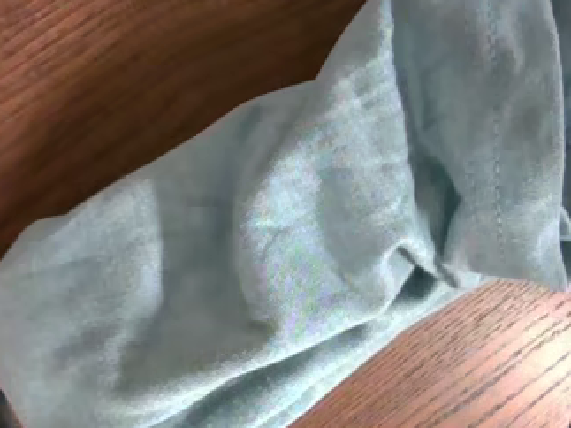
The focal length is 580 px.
I want to know how far point [555, 393] is from the camera. (in inches)
Answer:
9.4
What's the distance to point [0, 333] from the camera position? (in inches)
Answer:
6.3
Checking: how far is point [126, 218] from point [230, 158]? (in inches)
Answer:
1.3
Looking at this photo, what's the depth of point [48, 53]? (in inches)
Answer:
6.9
What depth does the camera see point [144, 389] at? (in inches)
Answer:
6.2
what depth is point [126, 218] at
(in inches)
Answer:
6.4
Kindly provide the distance between point [253, 85] and point [0, 333]. (in inches)
Answer:
4.2
please estimate depth for point [230, 158]
(in inches)
Answer:
6.6
